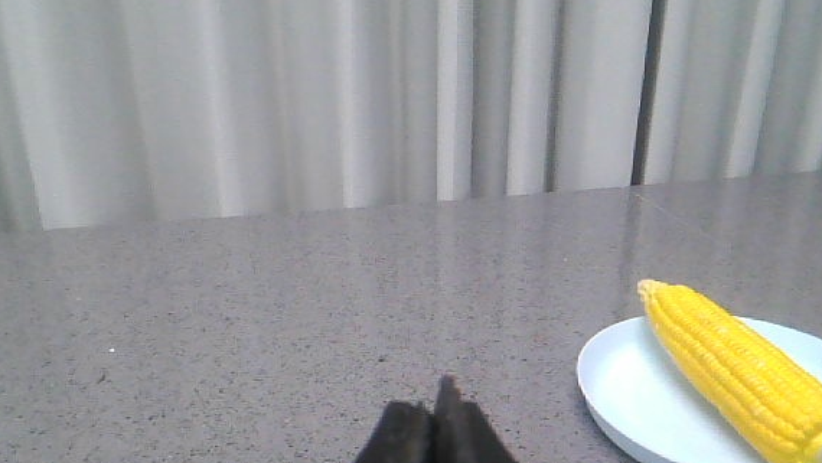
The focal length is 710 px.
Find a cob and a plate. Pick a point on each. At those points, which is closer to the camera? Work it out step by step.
Cob: at (772, 401), depth ≈ 36.4 cm
Plate: at (641, 398), depth ≈ 43.2 cm
Comparison: 36.4 < 43.2
Closer to the camera: cob
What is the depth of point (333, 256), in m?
0.654
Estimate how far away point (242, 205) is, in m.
0.759
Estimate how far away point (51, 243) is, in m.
0.686
